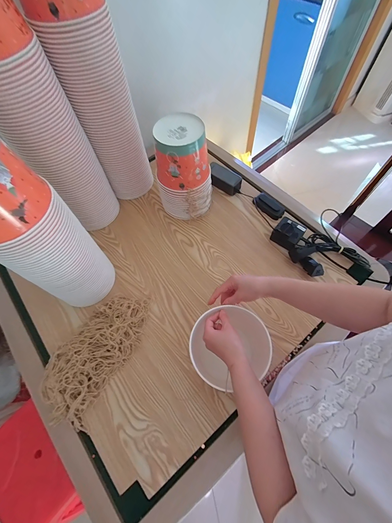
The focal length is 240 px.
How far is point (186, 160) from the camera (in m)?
0.636
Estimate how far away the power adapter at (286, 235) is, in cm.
71.2
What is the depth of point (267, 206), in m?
0.762
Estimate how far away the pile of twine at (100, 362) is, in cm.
58.0
